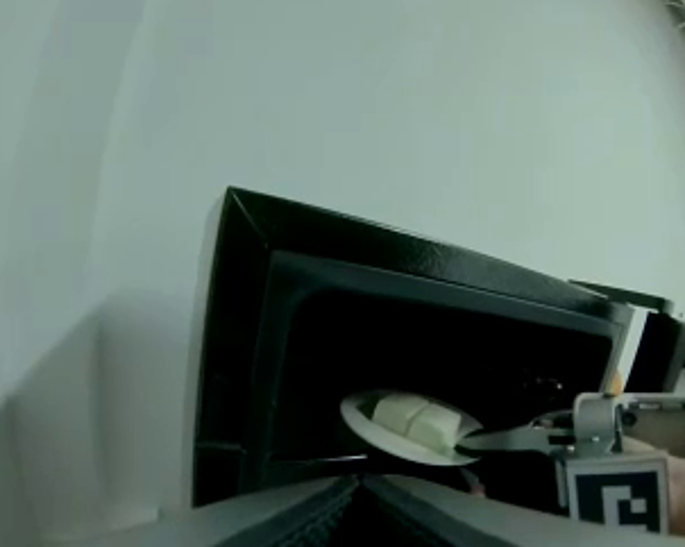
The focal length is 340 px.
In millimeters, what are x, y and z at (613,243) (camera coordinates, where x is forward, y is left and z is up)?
(967, -907, 120)

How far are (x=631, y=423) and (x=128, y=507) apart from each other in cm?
86.2

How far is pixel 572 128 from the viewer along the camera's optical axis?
2.696 ft

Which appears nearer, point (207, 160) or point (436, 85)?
point (207, 160)

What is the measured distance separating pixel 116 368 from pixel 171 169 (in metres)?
0.353

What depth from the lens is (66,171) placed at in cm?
44.7

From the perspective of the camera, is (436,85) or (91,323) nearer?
(91,323)

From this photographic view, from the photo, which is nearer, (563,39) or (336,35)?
(336,35)

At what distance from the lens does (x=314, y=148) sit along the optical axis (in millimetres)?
598

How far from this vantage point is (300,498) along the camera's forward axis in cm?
8.6

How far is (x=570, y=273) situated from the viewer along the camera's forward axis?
2.949 ft

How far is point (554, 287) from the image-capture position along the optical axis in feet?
0.676

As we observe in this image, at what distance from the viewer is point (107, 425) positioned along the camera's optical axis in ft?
1.749

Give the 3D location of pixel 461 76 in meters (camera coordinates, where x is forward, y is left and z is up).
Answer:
(0.682, -0.253, 0.438)

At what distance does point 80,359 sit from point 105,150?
345mm

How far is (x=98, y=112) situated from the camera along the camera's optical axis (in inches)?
17.90

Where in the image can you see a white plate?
(373, 430)

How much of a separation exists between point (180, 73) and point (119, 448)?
67.6cm
